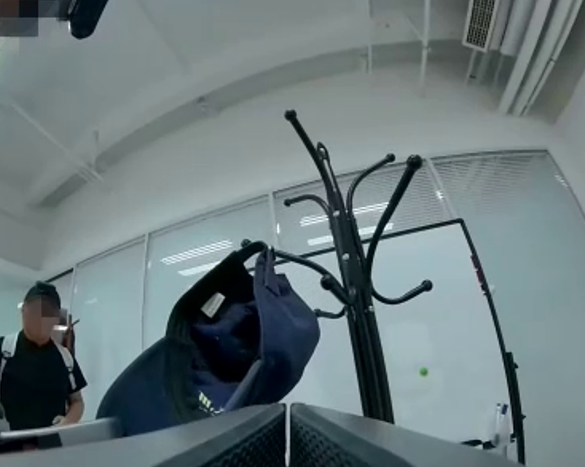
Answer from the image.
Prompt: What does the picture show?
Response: A dark blue cap hangs on a black coat rack in a room with glass walls and a whiteboard, while a person with a backpack stands at the left.

Prompt: Give me the depth of the spot at pixel (372, 133). Measure in m.
Response: 1.759m.

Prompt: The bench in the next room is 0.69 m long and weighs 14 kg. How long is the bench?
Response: The bench is 0.69 m long.

Prompt: Compute the depth of the spot at pixel (498, 346) in camera coordinates. Measure in m.
Response: 0.660m.

Prompt: Out of the spot at pixel (416, 257) and the spot at pixel (329, 456), which one is the farther away?
Response: The spot at pixel (416, 257).

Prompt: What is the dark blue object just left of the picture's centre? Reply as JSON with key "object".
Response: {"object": "cap"}

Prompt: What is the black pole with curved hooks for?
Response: Hanging coats and hats

Prompt: which of the stand near (349, 271) and the spot at pixel (346, 78) does the camera see from farther away
Response: The spot at pixel (346, 78).

